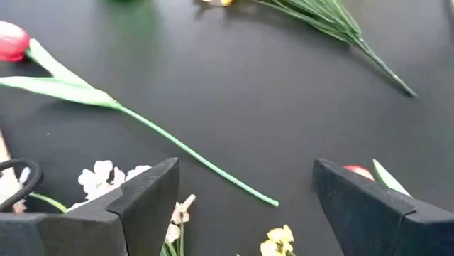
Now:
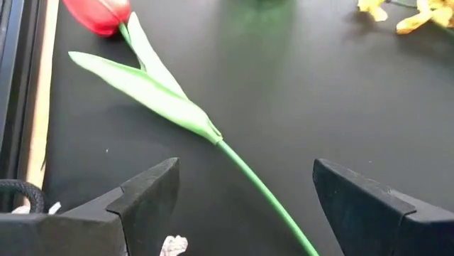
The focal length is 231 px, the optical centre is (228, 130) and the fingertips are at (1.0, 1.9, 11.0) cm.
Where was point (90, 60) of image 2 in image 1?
[13, 80]
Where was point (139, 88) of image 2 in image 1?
[54, 89]
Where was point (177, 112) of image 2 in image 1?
[87, 97]
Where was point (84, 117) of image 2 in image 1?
[23, 118]
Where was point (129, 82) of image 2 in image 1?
[45, 87]
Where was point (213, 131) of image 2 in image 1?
[113, 102]
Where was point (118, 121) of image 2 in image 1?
[48, 114]
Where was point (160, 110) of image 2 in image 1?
[73, 98]
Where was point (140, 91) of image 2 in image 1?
[55, 90]
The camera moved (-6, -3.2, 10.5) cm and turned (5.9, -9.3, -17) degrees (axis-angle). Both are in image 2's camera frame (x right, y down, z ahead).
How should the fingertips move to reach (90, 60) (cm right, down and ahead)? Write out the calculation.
Same point in image 1: (13, 80)
Lens distortion: small
Corrected for the turn = (13, 80) rotated by (-5.9, 9.3, 17) degrees = (95, 62)
Parallax in x = 95 - 90 = 5 px, too small to triangulate
Depth ≈ 14.1 cm
Right of the camera = (x - centre x) * depth / focal length = (90 - 228) * 14.1 / 231 = -8.4 cm
Down from the camera = (y - centre y) * depth / focal length = (60 - 130) * 14.1 / 231 = -4.3 cm
From the fingertips = (right, down, depth) - fingertips = (-8.4, -4.3, 14.1) - (1.0, 1.9, 11.0) = (-9.4, -6.2, 3.1) cm
Between the fingers? no
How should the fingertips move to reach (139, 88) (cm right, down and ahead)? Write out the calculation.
Same point in image 1: (54, 89)
Lens distortion: small, but the shift is too small to rely on once the turn is undone
Depth ≈ 14.2 cm
Right of the camera = (x - centre x) * depth / focal length = (139 - 228) * 14.2 / 231 = -5.5 cm
Down from the camera = (y - centre y) * depth / focal length = (88 - 130) * 14.2 / 231 = -2.6 cm
From the fingertips = (right, down, depth) - fingertips = (-5.5, -2.6, 14.2) - (1.0, 1.9, 11.0) = (-6.5, -4.5, 3.2) cm
Between the fingers? no
